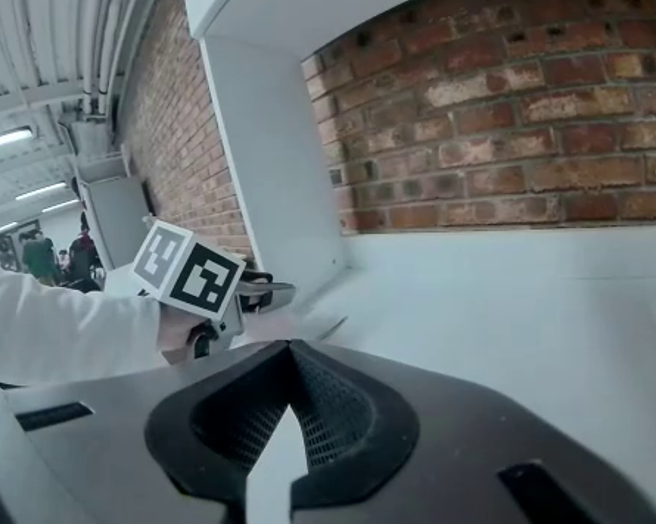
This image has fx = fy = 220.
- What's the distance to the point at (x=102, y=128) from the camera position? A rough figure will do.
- 1740 millimetres
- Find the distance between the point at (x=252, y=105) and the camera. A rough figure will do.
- 304 millimetres
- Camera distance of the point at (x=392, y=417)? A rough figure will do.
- 58 millimetres
